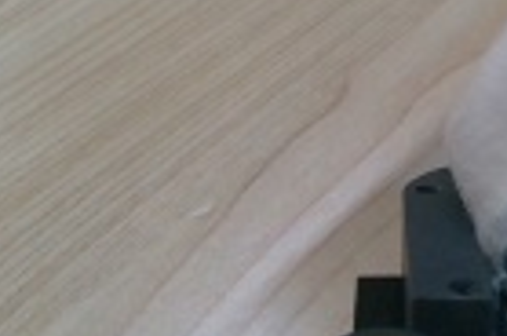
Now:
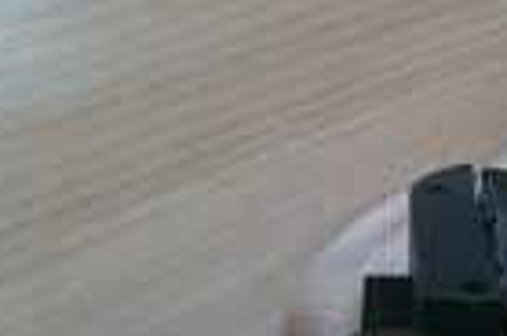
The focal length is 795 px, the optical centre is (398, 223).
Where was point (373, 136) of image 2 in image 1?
out of view
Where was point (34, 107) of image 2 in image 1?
out of view
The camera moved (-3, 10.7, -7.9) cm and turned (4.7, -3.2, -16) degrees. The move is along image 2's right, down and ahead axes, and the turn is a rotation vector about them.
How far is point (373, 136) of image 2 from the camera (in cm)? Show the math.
In image 1: out of view, so can't triangulate
Depth ~ 18.5 cm
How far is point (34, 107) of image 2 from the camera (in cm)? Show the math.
In image 1: out of view, so can't triangulate
Depth ~ 16.0 cm
